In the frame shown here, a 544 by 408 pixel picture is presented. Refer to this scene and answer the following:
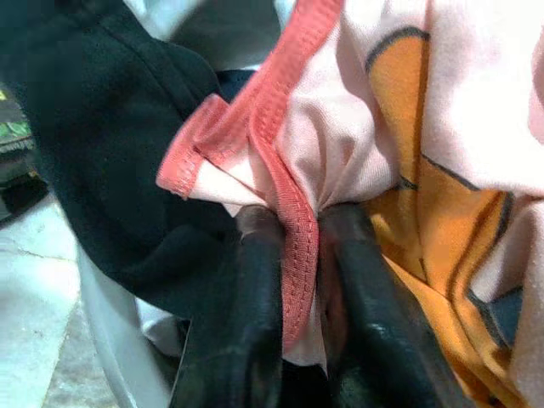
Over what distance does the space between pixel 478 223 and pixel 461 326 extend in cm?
2.5

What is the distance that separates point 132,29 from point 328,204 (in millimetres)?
88

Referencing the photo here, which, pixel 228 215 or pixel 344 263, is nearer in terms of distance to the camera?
pixel 344 263

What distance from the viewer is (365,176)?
83 millimetres

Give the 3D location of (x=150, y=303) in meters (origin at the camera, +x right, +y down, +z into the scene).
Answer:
(-0.048, 0.038, 0.132)

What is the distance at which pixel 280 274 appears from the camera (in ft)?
0.237

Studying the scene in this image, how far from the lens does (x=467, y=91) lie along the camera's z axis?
2.53 inches

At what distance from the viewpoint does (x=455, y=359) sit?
7.9 cm

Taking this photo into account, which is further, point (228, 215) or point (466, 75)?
point (228, 215)

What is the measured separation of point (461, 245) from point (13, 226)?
739mm

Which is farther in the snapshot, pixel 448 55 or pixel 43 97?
pixel 43 97

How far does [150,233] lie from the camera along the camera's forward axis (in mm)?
122

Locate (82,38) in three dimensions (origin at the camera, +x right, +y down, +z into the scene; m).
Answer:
(-0.061, -0.053, 0.108)

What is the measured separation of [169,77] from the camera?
116 millimetres

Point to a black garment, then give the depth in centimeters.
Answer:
[102,136], 11.4 centimeters

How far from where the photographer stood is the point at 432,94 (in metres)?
0.067

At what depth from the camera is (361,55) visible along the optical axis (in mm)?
75
